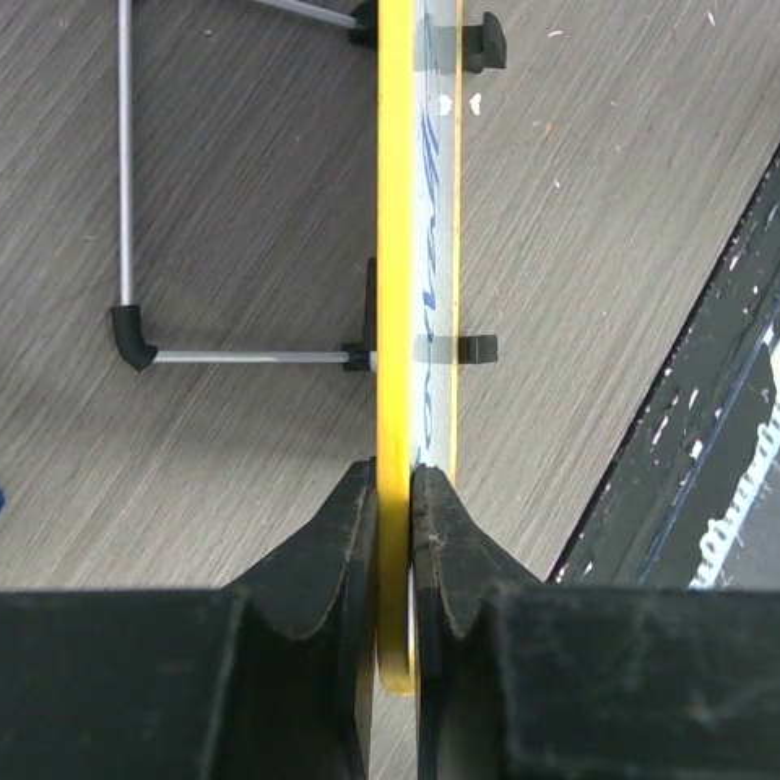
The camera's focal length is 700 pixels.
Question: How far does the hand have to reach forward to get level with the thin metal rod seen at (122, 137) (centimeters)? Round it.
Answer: Roughly 16 centimeters

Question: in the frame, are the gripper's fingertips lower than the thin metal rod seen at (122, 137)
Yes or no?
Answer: Yes

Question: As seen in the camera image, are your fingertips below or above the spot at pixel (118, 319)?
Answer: Below

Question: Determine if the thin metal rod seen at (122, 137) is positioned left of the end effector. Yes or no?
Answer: Yes

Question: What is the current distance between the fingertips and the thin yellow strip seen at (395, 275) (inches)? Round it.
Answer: Roughly 2 inches

